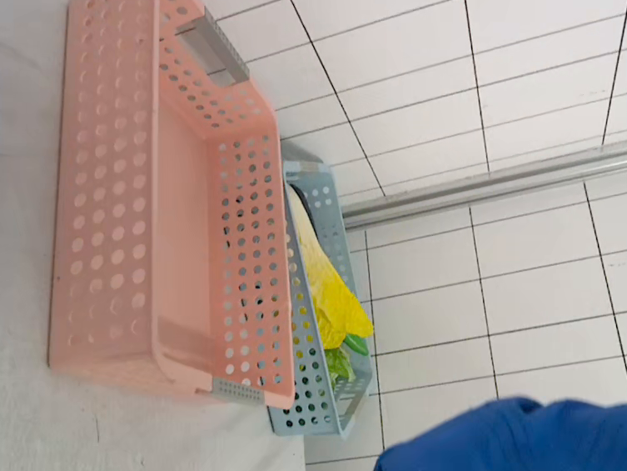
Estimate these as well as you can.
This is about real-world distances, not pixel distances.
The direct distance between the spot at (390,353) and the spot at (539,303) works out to 0.216 m.
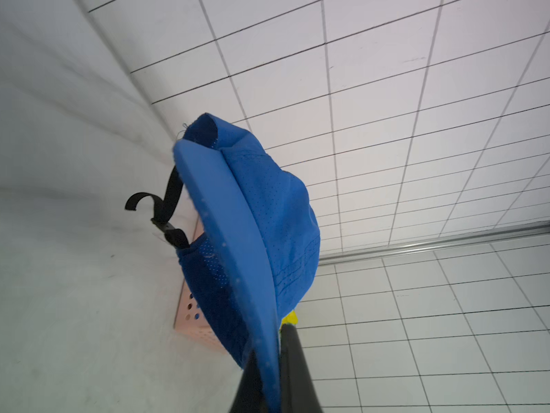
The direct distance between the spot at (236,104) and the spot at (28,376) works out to 0.383 m.
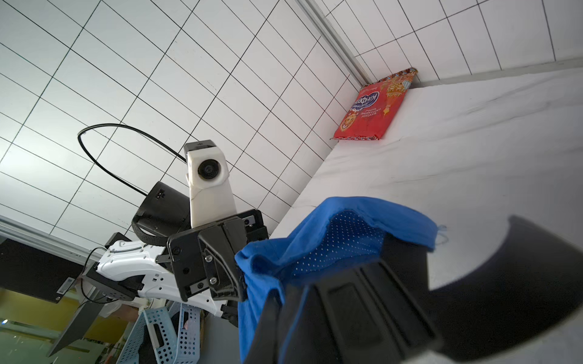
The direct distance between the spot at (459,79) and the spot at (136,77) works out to 0.870 m.
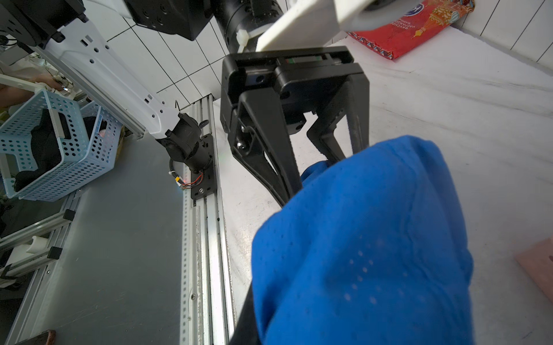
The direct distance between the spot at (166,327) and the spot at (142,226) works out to 0.246 m.
